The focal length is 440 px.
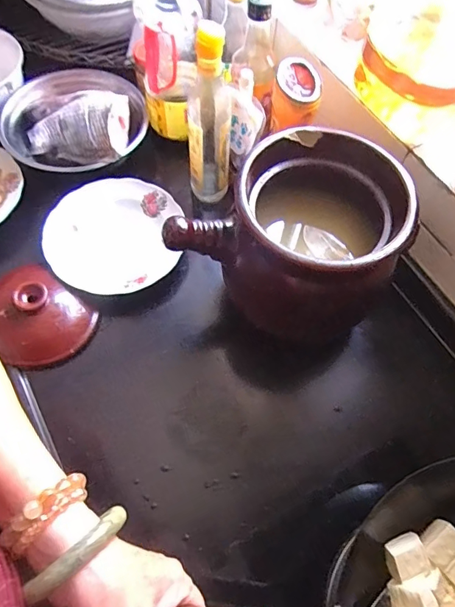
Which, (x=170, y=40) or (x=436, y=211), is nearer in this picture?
(x=436, y=211)

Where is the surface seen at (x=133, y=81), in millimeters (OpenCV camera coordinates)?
(-166, -396, 790)

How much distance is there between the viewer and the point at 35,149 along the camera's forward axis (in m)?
0.731

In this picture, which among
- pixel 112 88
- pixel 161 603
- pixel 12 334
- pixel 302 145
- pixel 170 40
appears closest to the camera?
pixel 161 603

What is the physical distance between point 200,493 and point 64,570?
0.860 feet

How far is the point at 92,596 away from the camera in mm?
281

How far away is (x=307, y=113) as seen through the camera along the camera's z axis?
1.726 feet

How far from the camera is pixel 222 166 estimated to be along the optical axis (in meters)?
0.655

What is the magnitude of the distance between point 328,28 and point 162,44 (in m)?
0.248

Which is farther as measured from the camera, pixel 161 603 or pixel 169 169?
pixel 169 169

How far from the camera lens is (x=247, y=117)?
640 mm

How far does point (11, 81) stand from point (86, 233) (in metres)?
0.299

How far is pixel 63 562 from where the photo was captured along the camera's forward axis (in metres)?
0.279

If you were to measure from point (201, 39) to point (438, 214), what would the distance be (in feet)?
1.156

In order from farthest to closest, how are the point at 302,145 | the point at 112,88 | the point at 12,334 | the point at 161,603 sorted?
the point at 112,88 > the point at 12,334 > the point at 302,145 > the point at 161,603

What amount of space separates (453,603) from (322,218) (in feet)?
1.564

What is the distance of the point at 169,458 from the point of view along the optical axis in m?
0.541

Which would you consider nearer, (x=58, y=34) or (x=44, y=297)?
(x=44, y=297)

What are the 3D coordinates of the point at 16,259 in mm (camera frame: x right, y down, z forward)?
(-333, -69, 708)

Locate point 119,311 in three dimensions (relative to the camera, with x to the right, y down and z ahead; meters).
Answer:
(-0.152, 0.012, 0.625)

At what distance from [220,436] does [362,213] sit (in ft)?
1.207

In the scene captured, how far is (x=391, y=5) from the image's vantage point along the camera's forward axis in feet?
1.872

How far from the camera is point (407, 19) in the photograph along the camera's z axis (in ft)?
1.908
